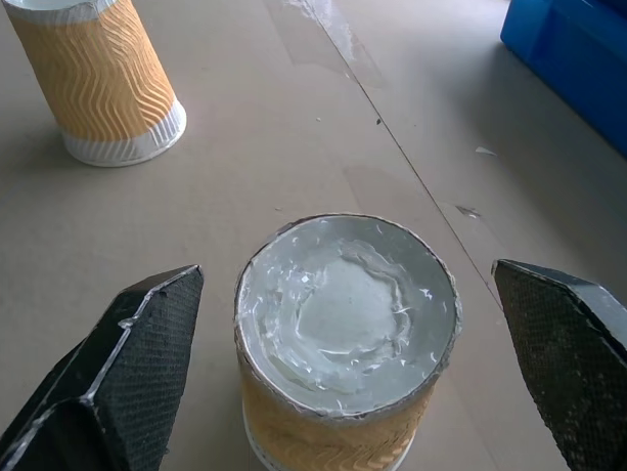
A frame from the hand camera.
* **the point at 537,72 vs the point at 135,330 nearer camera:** The point at 135,330
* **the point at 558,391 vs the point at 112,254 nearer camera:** The point at 558,391
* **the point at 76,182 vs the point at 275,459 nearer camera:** The point at 275,459
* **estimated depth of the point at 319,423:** 8.6 cm
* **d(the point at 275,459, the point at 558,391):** 8.4 cm
